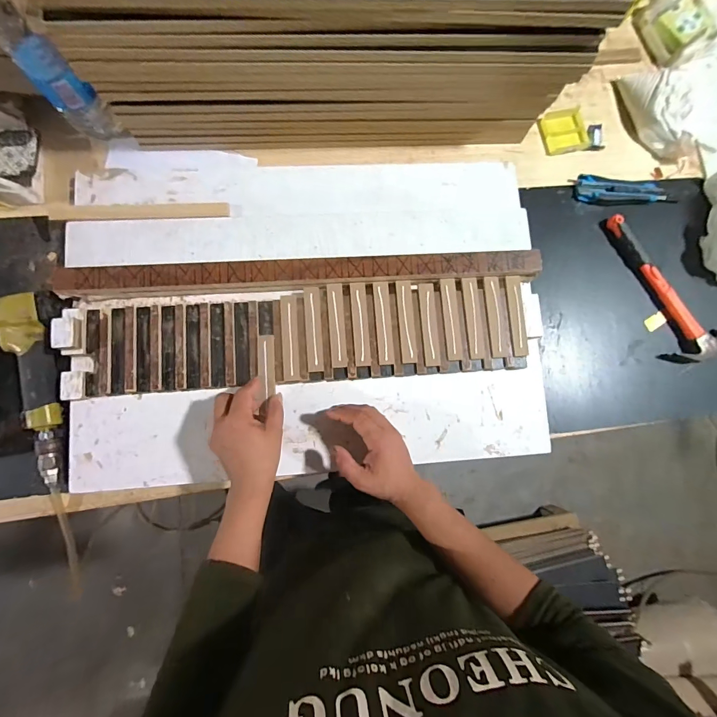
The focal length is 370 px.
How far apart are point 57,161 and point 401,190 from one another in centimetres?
49.0

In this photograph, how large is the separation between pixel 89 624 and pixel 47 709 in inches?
9.05

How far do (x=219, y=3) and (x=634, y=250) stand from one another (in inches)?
24.82

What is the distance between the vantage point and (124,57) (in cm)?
41.3

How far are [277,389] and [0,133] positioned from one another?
1.673ft

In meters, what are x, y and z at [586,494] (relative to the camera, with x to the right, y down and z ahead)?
(0.844, 0.503, 1.367)

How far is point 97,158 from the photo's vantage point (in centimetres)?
52.9

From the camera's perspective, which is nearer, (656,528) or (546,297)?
(546,297)

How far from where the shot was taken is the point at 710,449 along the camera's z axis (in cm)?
138.9

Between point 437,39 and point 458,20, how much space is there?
0.109 ft

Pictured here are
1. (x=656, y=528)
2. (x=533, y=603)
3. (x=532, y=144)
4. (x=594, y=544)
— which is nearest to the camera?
(x=533, y=603)

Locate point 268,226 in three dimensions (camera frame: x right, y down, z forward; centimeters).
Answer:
(-12.3, -18.0, 50.4)

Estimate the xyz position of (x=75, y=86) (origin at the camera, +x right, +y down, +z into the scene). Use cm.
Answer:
(-35.2, -33.8, 45.8)

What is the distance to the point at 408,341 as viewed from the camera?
1.617 feet

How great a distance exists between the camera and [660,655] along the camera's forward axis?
1.053 metres

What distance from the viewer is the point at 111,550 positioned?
1.234m

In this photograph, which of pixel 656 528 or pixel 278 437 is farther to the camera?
pixel 656 528

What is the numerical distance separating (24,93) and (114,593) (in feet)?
4.410

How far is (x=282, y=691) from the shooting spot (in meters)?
0.222

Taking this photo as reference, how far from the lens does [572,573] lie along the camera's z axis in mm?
1058

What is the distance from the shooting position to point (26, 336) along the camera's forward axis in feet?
1.530

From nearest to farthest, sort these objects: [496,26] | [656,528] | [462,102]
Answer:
1. [496,26]
2. [462,102]
3. [656,528]

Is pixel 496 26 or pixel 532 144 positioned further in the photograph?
pixel 532 144
